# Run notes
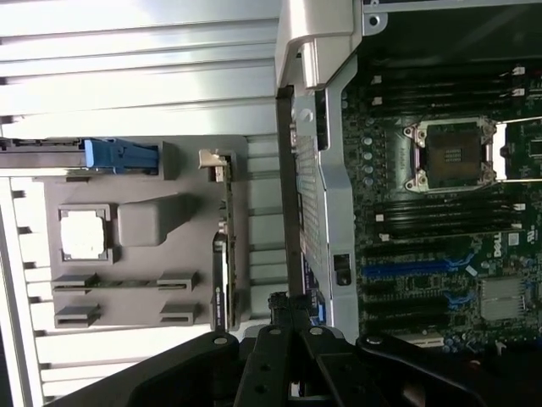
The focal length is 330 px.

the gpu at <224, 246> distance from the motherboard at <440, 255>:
9.2 inches
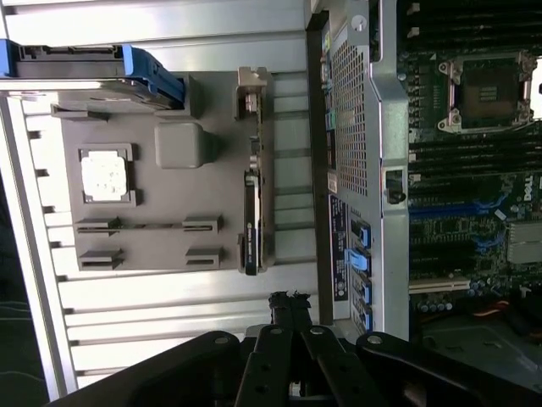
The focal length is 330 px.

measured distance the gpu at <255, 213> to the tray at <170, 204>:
4.6 inches
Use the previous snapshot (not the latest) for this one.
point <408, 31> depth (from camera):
9.2 inches
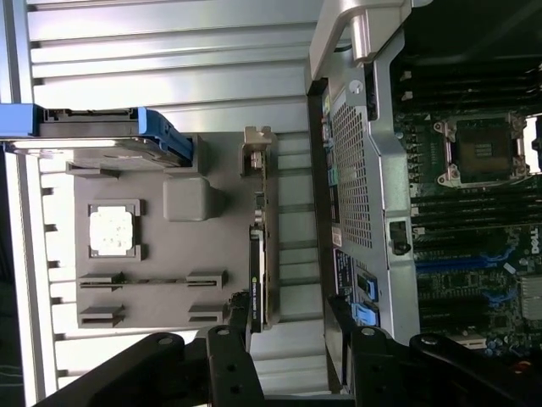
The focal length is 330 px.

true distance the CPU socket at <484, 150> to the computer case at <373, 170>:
8.5 inches
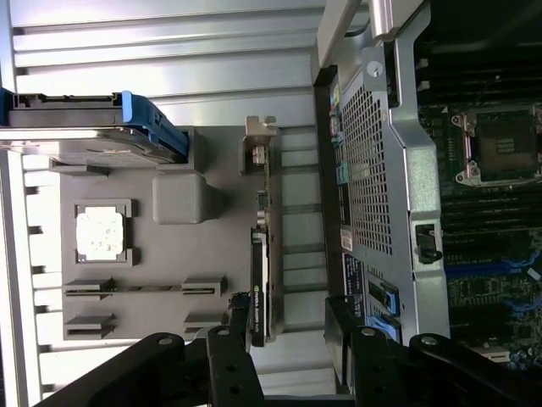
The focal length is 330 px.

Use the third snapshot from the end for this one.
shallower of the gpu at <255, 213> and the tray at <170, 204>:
the gpu
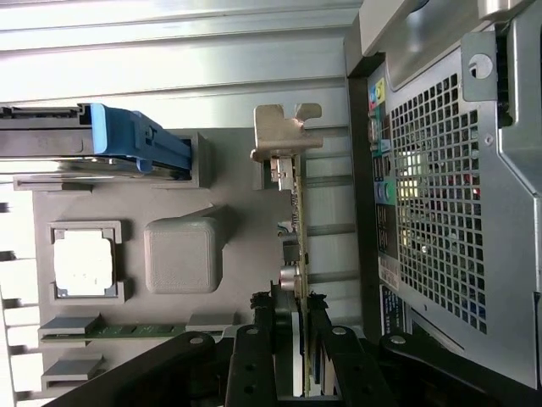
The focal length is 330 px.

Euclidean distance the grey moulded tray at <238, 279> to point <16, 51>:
10.1 inches
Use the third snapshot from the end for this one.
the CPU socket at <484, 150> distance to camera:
13.6 inches
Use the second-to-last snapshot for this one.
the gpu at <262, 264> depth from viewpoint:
10.0 inches
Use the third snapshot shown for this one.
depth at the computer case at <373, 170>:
8.1 inches
